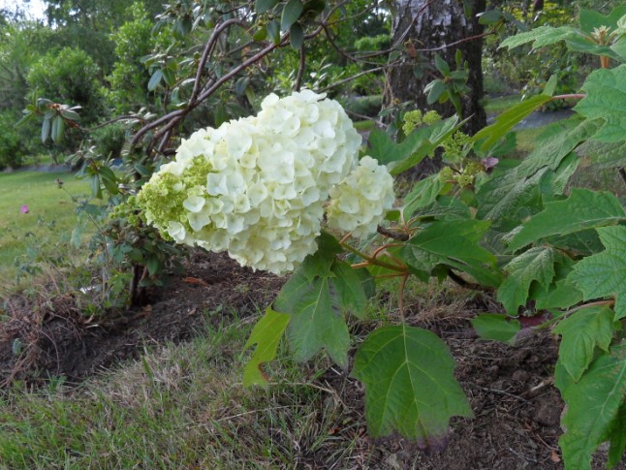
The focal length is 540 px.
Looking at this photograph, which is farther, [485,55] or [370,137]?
[485,55]

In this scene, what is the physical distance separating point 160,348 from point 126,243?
54cm

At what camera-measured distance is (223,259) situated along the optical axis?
359cm

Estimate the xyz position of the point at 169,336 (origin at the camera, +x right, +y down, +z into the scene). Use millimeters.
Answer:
(-729, 515, 2663)

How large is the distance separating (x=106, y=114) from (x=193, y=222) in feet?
47.0

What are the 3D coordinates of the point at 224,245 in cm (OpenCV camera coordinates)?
(-19, 2, 116)

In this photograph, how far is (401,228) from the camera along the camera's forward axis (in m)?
1.53

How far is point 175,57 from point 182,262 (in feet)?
4.21

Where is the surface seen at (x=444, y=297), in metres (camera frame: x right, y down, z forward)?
(0.61, 0.29, 2.52)

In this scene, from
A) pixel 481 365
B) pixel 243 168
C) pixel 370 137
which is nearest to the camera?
pixel 243 168

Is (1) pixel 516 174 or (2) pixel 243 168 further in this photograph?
(1) pixel 516 174

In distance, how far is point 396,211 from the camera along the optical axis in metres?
1.51

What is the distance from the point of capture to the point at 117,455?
179 cm

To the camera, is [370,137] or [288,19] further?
[288,19]

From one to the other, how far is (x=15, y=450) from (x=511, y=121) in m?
2.03

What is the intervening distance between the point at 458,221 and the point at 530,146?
5.10 m

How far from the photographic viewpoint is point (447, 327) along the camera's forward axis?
2.30 meters

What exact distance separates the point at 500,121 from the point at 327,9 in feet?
4.82

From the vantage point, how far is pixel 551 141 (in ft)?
4.83

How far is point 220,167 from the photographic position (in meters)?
1.12

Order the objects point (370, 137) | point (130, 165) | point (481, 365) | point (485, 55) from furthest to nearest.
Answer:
point (485, 55)
point (130, 165)
point (481, 365)
point (370, 137)

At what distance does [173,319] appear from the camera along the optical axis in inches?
110

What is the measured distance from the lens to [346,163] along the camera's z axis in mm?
1194
